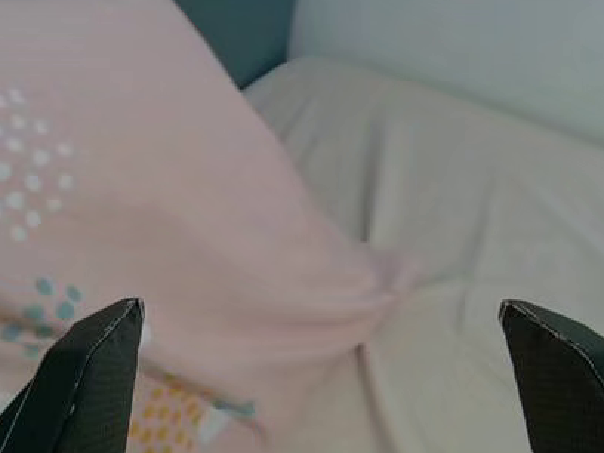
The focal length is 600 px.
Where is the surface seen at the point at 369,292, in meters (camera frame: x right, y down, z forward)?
(0.045, 0.045, 0.413)

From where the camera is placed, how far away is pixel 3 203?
0.782 feet

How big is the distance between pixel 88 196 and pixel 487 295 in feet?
1.261

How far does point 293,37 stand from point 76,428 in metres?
0.857

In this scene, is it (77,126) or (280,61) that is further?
(280,61)

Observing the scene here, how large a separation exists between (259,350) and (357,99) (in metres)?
0.513

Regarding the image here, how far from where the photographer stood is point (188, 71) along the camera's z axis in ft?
1.203

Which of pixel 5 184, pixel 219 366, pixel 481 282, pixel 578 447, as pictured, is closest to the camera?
pixel 578 447

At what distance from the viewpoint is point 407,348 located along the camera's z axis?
0.452m

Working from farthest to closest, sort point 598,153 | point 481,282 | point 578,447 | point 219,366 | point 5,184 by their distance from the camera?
point 598,153, point 481,282, point 219,366, point 5,184, point 578,447

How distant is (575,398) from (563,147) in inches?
29.37

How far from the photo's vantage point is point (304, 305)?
1.276ft

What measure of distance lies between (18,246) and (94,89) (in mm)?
90

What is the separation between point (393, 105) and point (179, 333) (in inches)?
21.16

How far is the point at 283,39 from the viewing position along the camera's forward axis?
2.916 feet

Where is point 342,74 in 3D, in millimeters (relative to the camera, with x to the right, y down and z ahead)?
(55, -209, 841)

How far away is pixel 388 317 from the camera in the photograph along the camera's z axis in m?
0.462

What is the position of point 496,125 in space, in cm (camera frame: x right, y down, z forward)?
(24.9, -13.0, 79.0)

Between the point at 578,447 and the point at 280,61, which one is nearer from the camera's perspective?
the point at 578,447

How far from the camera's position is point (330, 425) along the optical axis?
37.0 cm

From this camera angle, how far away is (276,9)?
34.05 inches

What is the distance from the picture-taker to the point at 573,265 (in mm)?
586

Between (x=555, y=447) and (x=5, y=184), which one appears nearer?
(x=555, y=447)
